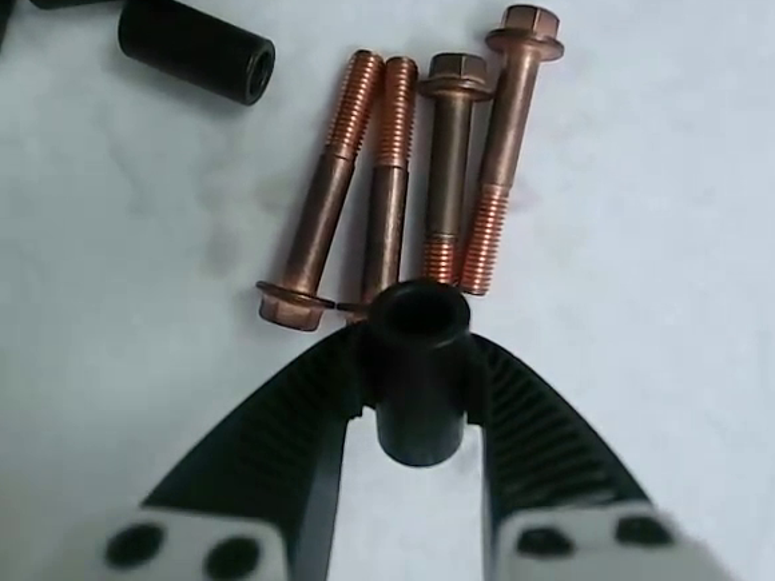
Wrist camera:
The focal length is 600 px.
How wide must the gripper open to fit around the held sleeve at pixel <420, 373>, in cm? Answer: 2.3 centimeters
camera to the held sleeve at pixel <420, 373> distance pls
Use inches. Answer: 4.8 inches
